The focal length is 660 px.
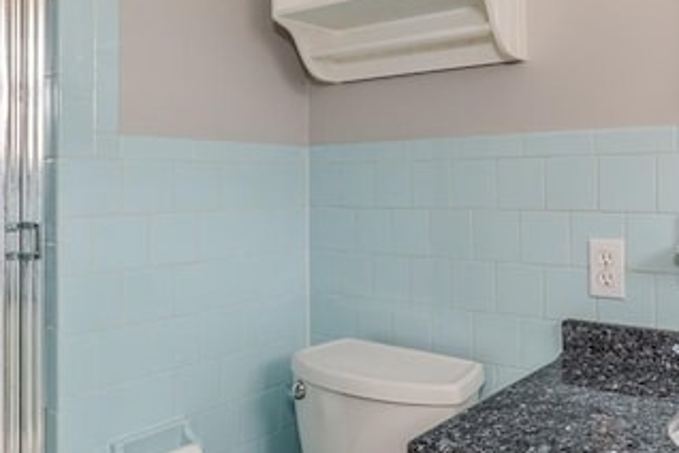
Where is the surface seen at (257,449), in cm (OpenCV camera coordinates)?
(-19, 54, 177)

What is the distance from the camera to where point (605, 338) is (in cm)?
127

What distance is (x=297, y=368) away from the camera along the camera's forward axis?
5.02 feet

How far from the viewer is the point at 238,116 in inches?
66.4

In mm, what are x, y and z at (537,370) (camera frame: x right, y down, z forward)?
(405, 290, 1339)

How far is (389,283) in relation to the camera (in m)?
1.68

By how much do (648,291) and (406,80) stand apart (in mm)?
752

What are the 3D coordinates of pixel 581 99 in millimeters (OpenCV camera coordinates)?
(505, -263, 1303)

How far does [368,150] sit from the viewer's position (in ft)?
5.61

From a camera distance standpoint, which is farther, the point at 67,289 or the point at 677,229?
the point at 67,289

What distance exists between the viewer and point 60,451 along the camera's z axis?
143 cm

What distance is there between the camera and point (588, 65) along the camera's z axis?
1.29m

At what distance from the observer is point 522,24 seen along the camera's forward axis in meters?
1.36

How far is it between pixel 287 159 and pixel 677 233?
1.01 meters

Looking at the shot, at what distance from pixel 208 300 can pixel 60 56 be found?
0.62m

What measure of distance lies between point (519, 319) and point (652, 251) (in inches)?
13.2

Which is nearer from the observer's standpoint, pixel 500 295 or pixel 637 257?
pixel 637 257

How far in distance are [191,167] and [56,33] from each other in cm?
39

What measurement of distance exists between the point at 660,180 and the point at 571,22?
15.0 inches

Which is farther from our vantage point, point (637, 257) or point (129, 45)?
point (129, 45)

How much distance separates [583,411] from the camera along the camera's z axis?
1.04m
